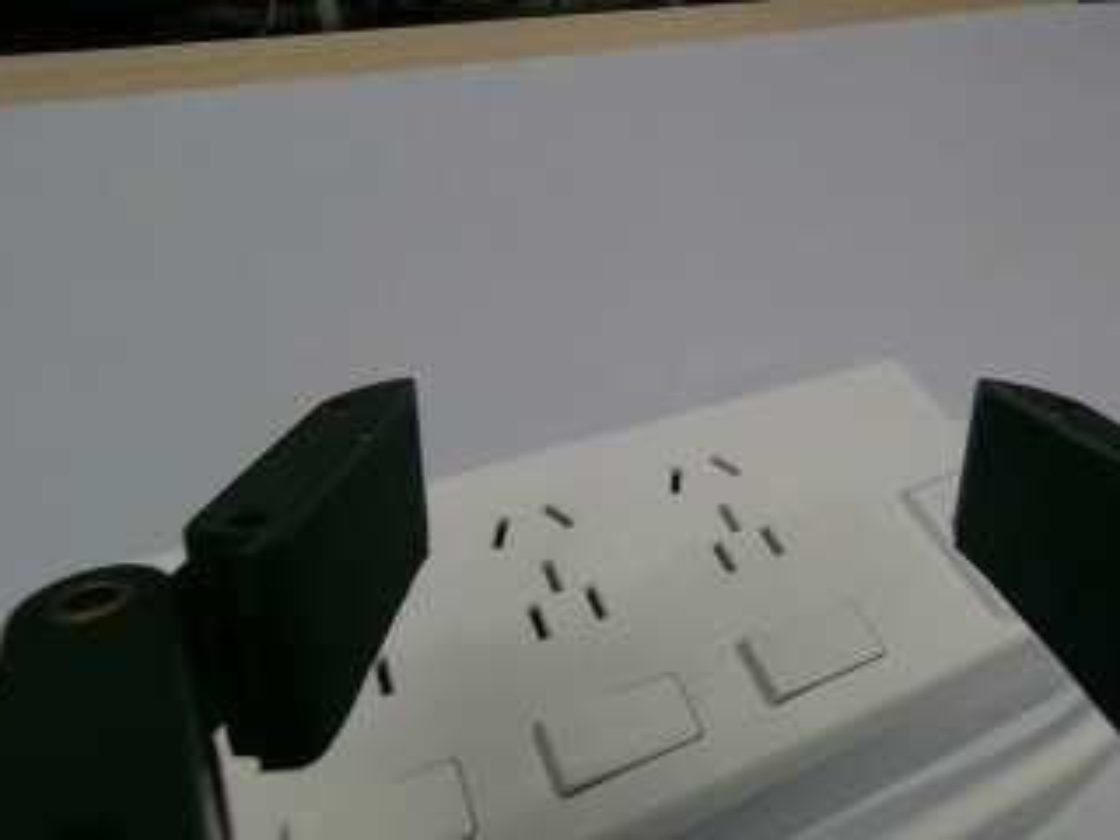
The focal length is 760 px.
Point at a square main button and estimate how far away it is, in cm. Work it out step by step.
Position in the image: (621, 729)
Endpoints: (547, 762), (684, 700)
Apparent size = sqrt((684 - 547)^2 + (762 - 700)^2) = 150 px
Actual size: about 2.9 cm
Distance from the camera = focal length * actual size / apparent size = 760 * 2.9 / 150 = 14.7 cm
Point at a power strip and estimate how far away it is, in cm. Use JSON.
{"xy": [698, 607], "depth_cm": 16.4}
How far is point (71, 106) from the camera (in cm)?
31.6
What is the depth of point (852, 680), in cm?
15.7
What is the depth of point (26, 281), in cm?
24.4
